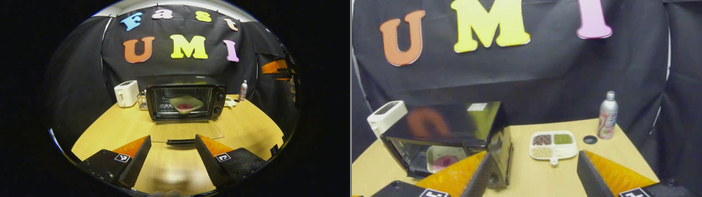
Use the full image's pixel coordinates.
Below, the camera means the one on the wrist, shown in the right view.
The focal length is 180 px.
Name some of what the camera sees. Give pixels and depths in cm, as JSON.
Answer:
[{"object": "bottle", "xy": [608, 115], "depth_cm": 51.7}, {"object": "snack dish", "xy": [553, 145], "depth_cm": 55.3}]

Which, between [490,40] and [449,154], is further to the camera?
[490,40]

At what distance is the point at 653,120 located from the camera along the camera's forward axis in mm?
773

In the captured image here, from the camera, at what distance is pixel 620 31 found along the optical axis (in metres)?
0.622

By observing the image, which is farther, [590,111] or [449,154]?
[590,111]

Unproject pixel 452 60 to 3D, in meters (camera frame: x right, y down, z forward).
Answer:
(-0.337, -0.189, 0.703)

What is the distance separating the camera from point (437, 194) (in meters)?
0.071

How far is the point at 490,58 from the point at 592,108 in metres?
0.539

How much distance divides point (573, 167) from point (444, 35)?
777 mm

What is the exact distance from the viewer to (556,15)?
0.625 metres

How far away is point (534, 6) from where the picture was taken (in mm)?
616

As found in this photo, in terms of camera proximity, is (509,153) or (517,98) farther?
(517,98)

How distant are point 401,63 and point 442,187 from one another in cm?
87.9

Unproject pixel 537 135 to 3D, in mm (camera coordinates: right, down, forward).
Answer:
(36, 154, 620)

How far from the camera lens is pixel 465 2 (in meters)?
0.612

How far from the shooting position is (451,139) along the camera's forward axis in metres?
0.346

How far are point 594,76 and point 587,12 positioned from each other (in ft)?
1.062

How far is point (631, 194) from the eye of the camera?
2.57 inches
